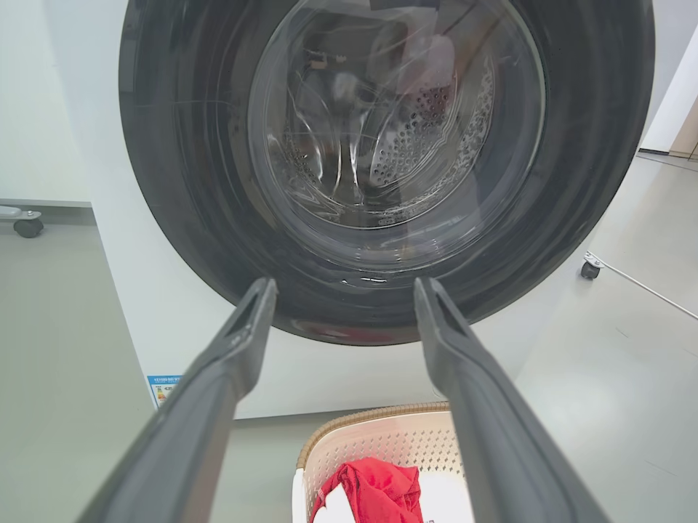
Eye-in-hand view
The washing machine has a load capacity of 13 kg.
From the basket at (386, 444), how far is the point at (666, 73)? Answer in a sentence. -> The point at (666, 73) lies at a distance from the basket at (386, 444) of about 550 millimetres.
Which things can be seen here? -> A front-loading washing machine, a laundry basket, red cloth, gripper fingers and some caster wheels are in view.
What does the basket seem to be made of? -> It seems to be made of plastic.
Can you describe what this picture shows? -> A two-fingered gripper is in front of a white machine with a round, dark-rimmed glass door, with a container holding red fabric below it.
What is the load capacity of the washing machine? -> Its load capacity is 13 kg.
